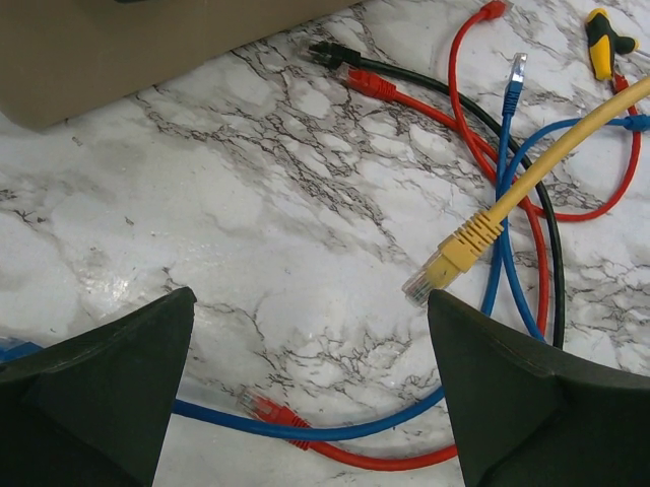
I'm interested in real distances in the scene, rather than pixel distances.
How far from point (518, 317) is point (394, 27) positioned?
0.238m

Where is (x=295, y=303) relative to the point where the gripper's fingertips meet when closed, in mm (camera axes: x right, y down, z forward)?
(-12, 13, 79)

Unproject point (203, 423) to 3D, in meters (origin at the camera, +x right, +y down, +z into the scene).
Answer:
(-0.063, 0.088, 0.199)

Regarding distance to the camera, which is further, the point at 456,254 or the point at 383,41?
the point at 383,41

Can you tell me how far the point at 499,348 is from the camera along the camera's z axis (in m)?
0.090

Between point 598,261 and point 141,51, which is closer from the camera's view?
point 141,51

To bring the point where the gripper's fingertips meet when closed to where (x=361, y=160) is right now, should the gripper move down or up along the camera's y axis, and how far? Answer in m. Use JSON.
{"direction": "up", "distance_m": 0.078}

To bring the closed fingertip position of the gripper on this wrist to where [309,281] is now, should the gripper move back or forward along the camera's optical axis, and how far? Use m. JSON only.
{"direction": "forward", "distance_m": 0.086}

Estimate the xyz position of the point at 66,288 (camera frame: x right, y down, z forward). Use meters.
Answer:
(-0.131, 0.020, 0.197)

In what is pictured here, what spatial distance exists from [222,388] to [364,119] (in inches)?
7.70

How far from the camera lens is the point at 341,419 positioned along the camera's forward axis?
0.717 ft

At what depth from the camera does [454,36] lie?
0.329 m

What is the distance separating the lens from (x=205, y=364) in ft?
0.677

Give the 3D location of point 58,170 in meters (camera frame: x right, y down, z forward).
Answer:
(-0.144, -0.042, 0.211)

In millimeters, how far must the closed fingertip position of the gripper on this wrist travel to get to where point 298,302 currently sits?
82

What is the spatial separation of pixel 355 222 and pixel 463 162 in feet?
0.338

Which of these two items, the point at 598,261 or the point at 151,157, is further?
the point at 598,261

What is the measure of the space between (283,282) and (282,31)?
0.588 ft

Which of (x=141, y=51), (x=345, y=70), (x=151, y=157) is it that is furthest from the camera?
(x=345, y=70)

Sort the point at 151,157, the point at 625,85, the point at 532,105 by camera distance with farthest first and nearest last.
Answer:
the point at 625,85 → the point at 532,105 → the point at 151,157

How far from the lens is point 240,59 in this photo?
26.2cm

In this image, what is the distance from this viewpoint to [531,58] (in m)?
0.351

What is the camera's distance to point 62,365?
0.078m

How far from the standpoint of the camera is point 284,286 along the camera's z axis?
0.753 ft

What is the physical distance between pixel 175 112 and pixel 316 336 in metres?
0.158

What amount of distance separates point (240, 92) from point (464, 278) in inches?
7.53

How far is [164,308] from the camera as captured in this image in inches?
4.77
